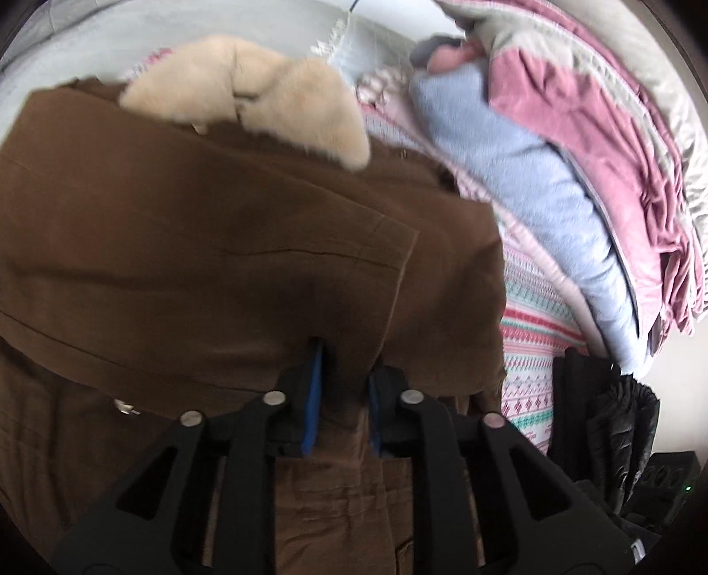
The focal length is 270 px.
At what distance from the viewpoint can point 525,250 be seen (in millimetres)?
404

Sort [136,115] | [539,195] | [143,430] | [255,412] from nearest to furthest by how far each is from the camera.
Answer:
[255,412] < [143,430] < [136,115] < [539,195]

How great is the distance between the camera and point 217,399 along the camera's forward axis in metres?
0.134

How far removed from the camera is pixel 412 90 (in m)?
0.291

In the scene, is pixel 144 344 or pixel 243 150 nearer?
pixel 144 344

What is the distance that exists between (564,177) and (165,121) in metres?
0.526

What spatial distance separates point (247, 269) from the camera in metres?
0.162

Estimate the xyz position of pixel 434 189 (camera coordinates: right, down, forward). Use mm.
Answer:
(109, -106, 298)

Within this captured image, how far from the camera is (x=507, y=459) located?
48 mm

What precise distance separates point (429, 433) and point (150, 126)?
0.280 m

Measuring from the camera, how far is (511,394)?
29.2 centimetres

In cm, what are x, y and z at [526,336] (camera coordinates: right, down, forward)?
(28.7, 9.1, 34.7)

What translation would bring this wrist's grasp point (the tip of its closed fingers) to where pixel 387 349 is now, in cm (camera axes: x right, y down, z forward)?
(3.4, 1.8, 6.6)

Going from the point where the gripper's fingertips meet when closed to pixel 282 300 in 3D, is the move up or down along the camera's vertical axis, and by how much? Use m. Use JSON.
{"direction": "up", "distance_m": 0.023}

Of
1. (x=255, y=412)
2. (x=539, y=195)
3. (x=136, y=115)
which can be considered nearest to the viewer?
(x=255, y=412)

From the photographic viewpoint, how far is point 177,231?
0.158 m

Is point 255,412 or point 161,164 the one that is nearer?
point 255,412

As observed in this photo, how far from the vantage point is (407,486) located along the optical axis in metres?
0.163

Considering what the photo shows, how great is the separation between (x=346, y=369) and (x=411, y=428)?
0.050 meters

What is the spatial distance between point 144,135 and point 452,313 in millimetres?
322

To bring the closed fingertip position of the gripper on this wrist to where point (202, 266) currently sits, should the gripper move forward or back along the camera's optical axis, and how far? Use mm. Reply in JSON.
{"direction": "forward", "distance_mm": 29}

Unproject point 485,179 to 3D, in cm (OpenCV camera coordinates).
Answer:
(20.7, -14.3, 33.6)

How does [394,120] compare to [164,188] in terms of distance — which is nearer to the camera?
[164,188]

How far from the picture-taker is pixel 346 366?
4.57 inches

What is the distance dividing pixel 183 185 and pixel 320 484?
231mm

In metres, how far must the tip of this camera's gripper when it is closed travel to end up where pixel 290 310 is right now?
0.037

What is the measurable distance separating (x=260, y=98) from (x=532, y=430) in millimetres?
560
